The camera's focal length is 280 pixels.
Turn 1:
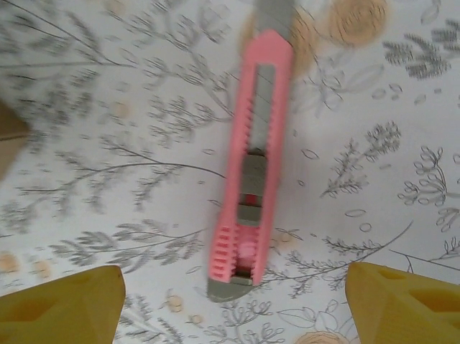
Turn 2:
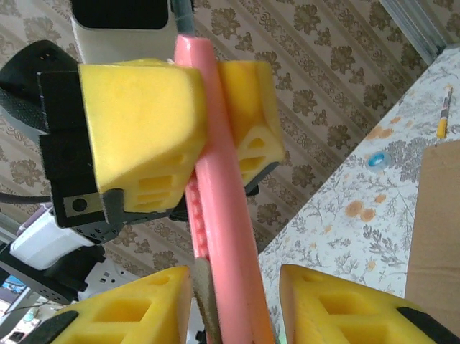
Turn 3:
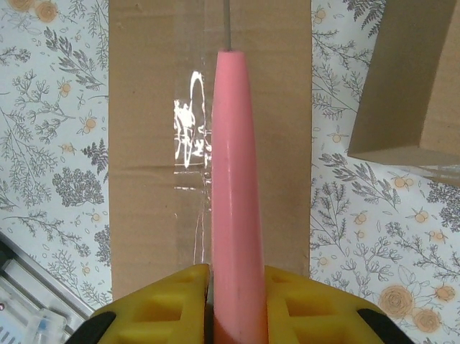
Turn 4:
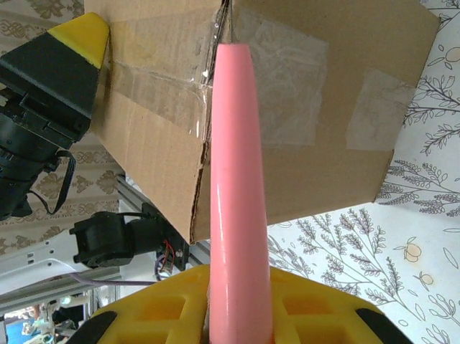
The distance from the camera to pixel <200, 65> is 4.2 inches.
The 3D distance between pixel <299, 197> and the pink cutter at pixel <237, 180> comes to 4.4 inches.
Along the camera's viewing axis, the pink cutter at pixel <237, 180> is 2.2 inches out.
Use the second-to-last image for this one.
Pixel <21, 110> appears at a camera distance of 14.6 inches.
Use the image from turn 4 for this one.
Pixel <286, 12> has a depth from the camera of 4.2 inches.
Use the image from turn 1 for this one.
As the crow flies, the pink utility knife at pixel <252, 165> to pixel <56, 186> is 5.1 inches.
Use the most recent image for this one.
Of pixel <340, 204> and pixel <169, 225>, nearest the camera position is pixel <340, 204>.
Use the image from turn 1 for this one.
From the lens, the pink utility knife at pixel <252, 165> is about 6.0 inches away.
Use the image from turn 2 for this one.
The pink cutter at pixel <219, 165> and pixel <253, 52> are 26.3 inches apart.
